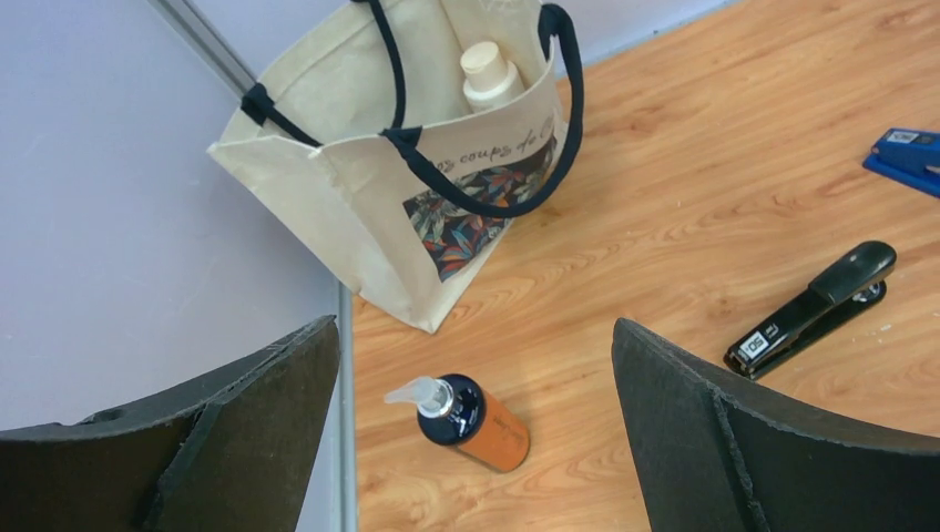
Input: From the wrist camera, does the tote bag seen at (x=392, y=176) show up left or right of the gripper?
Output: left
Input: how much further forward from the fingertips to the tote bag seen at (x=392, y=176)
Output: about 25.5 cm
